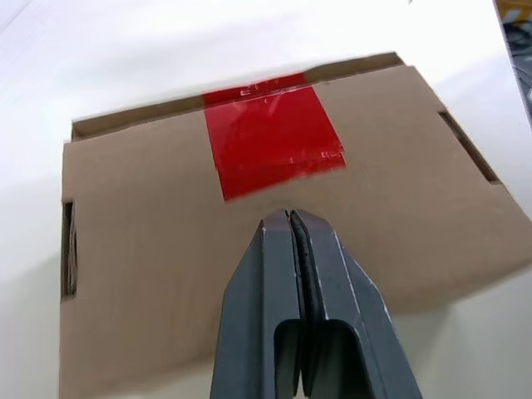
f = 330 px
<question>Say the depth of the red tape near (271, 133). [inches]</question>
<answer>4.8 in.</answer>
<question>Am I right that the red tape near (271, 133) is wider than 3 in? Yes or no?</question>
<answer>No.</answer>
